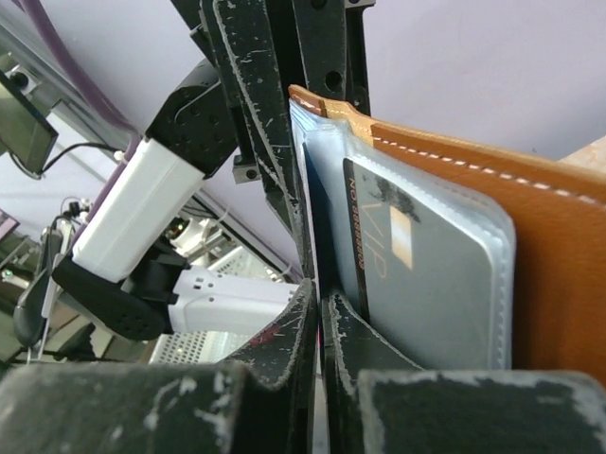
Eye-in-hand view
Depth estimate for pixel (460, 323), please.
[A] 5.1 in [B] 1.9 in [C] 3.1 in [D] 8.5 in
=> [C]
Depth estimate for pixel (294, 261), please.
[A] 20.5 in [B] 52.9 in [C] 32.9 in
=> [C]
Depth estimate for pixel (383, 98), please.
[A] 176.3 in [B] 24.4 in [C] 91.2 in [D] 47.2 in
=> [B]
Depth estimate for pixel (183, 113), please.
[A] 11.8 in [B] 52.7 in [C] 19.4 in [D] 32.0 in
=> [A]
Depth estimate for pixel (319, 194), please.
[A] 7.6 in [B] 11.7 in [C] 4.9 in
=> [C]
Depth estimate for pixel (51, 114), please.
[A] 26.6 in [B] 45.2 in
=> [A]
